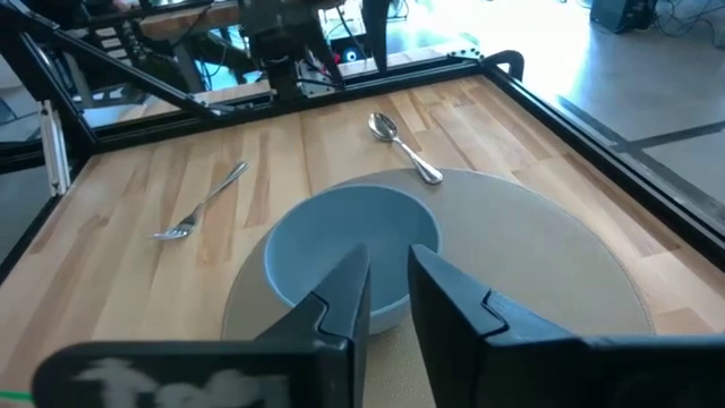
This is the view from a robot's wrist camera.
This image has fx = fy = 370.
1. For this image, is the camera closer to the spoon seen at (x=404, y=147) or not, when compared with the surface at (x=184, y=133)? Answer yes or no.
yes
